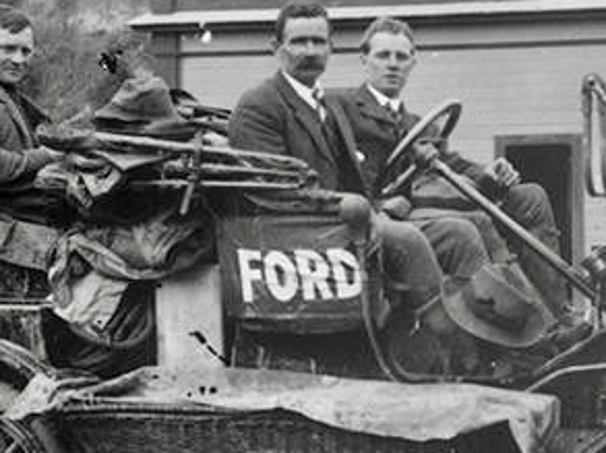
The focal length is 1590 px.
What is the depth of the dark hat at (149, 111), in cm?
554.3
